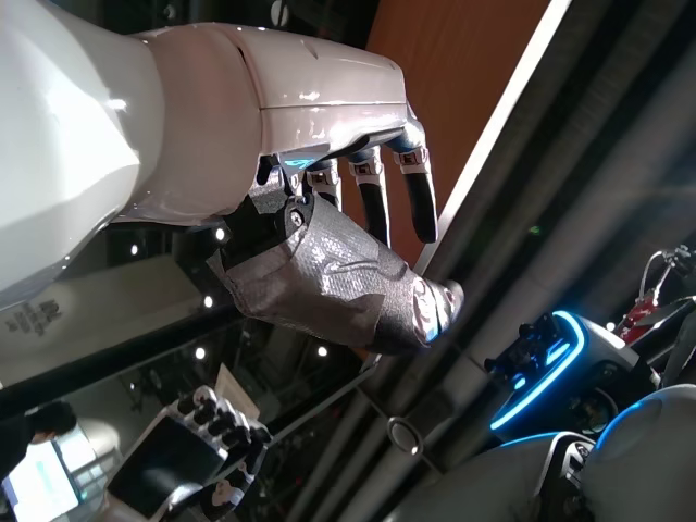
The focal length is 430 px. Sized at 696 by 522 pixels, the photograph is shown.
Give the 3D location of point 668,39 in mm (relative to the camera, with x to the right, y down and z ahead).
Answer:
(1235, -883, 1703)

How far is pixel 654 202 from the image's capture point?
1.820 m

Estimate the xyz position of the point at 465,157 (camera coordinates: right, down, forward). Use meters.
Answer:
(0.130, -0.126, 0.519)

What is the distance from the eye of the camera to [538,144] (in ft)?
6.820

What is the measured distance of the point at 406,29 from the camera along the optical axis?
0.544 metres

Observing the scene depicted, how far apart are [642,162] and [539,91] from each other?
563 mm

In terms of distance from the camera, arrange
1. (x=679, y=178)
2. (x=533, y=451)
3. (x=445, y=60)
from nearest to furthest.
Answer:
(x=533, y=451), (x=445, y=60), (x=679, y=178)

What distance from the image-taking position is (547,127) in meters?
2.040

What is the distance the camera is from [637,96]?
70.40 inches

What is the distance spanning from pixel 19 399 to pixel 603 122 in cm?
217.9

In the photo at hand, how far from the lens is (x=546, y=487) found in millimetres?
189

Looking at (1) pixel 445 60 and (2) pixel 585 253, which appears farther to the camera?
(2) pixel 585 253

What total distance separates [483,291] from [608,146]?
37.14 inches

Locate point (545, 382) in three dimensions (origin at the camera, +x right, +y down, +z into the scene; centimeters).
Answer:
(15.6, 10.0, 35.7)

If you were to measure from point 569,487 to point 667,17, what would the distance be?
2165 millimetres

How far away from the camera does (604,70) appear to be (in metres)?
1.853

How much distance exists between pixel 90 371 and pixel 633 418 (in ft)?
2.532

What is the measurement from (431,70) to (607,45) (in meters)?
1.770

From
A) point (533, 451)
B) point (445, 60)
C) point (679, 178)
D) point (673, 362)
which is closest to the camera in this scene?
point (533, 451)

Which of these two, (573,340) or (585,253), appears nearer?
(573,340)

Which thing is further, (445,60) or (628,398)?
(445,60)

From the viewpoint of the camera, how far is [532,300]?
2224 millimetres

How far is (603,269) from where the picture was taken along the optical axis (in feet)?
6.519
